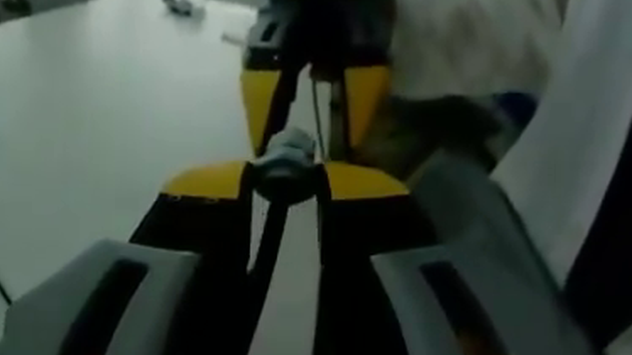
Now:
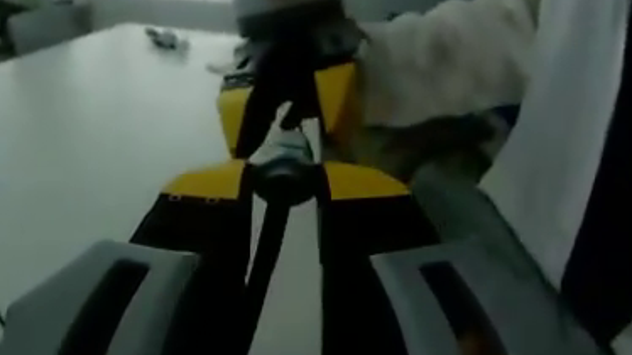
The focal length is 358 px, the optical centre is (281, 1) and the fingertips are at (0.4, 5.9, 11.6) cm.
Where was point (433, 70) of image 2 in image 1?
[455, 45]
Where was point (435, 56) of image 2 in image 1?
[458, 31]
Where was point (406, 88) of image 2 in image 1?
[426, 59]
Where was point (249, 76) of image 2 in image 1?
[274, 54]
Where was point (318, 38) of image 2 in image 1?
[350, 18]
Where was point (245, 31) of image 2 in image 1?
out of view
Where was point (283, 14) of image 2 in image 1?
out of view
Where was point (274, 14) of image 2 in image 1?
out of view
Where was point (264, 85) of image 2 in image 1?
[288, 62]
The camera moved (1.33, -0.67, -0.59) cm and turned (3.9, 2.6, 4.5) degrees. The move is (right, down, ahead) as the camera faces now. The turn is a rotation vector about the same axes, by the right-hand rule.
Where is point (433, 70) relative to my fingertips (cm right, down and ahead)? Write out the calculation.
Same point in image 1: (455, 45)
Lens distortion: too large to triangulate
Depth by eye ≈ 31.7 cm
Right of the camera ≈ 14.5 cm
Down from the camera ≈ 6.6 cm
Offset = (right, down, depth) − fingertips = (14.5, 6.6, 31.7) − (0.4, 5.9, 11.6) = (14.1, 0.7, 20.1) cm
Would closing now pinch that exact spot? no
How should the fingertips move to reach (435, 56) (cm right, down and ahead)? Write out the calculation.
Same point in image 1: (458, 31)
Lens distortion: too large to triangulate
Depth by eye ≈ 31.7 cm
Right of the camera ≈ 14.6 cm
Down from the camera ≈ 5.3 cm
Offset = (right, down, depth) − fingertips = (14.6, 5.3, 31.7) − (0.4, 5.9, 11.6) = (14.2, -0.6, 20.1) cm
Would closing now pinch that exact spot? no
